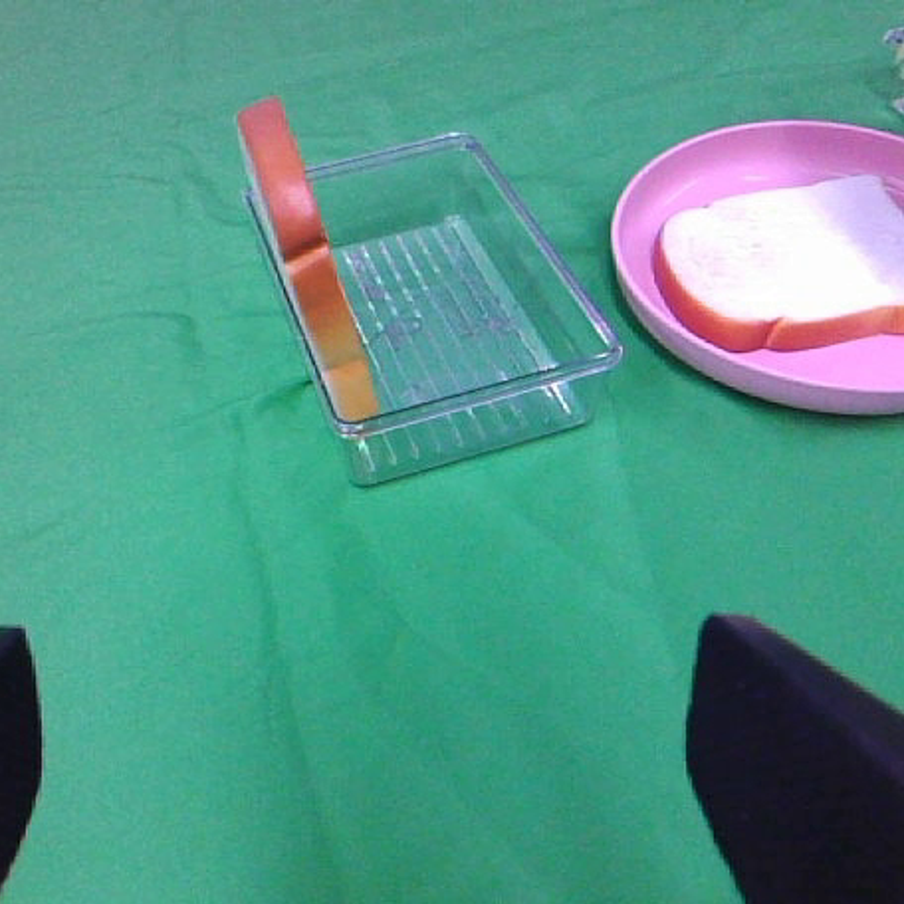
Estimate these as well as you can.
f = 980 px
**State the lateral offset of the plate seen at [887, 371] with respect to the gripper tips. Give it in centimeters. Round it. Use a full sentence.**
Relative to the jaws, the side-to-side position of the plate seen at [887, 371] is 25 cm right.

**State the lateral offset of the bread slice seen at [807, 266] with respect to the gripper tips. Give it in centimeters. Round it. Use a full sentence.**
Relative to the jaws, the side-to-side position of the bread slice seen at [807, 266] is 23 cm right.

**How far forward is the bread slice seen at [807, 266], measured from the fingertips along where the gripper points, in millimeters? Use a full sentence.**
Along the tool axis, the bread slice seen at [807, 266] sits beyond the tool tip by 386 mm.

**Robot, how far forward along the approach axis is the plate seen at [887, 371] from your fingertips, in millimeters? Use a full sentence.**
The axial distance from the jaws to the plate seen at [887, 371] is 342 mm.

